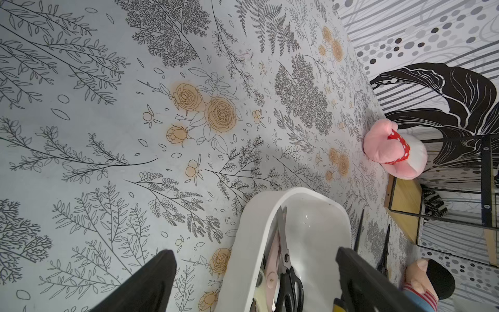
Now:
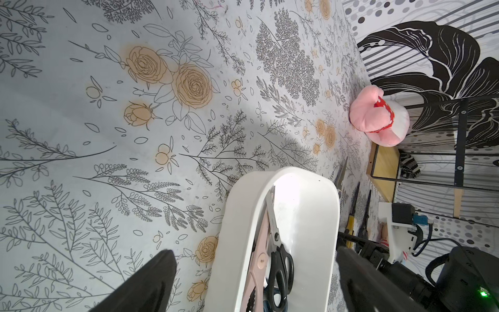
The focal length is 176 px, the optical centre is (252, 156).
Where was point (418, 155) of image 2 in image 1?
[443, 191]
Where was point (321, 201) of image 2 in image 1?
[332, 225]
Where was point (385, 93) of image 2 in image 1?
[400, 127]
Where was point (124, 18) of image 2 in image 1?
[175, 64]
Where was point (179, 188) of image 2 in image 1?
[202, 199]
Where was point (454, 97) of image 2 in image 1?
[475, 133]
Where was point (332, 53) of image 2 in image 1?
[345, 89]
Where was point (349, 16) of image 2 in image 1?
[361, 58]
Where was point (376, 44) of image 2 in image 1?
[389, 81]
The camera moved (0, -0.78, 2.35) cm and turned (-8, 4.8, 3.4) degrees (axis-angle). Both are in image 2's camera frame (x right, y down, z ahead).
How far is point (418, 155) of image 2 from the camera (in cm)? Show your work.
Same point in image 1: (443, 191)
Lens distortion: small
Corrected for the turn = (443, 191) rotated by (8, -4.8, -3.4) degrees = (412, 154)
Shift in x = 412 - 418 = -6 px, too small to triangulate
Depth ≈ 69.5 cm
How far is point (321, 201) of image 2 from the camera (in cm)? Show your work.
Same point in image 1: (332, 225)
Lens distortion: small
Corrected for the turn = (332, 225) rotated by (8, -4.8, -3.4) degrees = (315, 192)
Shift in y = 192 - 201 = -9 px, too small to triangulate
Depth ≈ 25.1 cm
